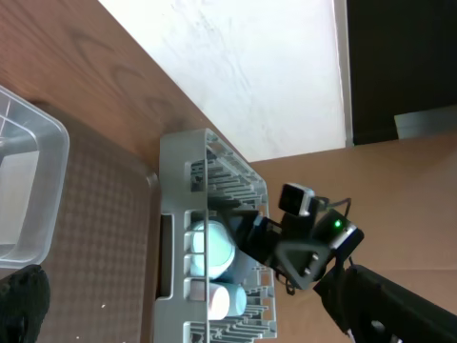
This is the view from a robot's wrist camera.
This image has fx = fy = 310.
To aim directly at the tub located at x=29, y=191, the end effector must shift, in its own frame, down.
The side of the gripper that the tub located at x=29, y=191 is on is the left.
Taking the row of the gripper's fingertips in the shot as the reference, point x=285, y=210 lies above it.
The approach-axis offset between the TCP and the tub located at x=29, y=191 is 18.0 centimeters.
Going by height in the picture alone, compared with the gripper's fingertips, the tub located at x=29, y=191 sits higher.
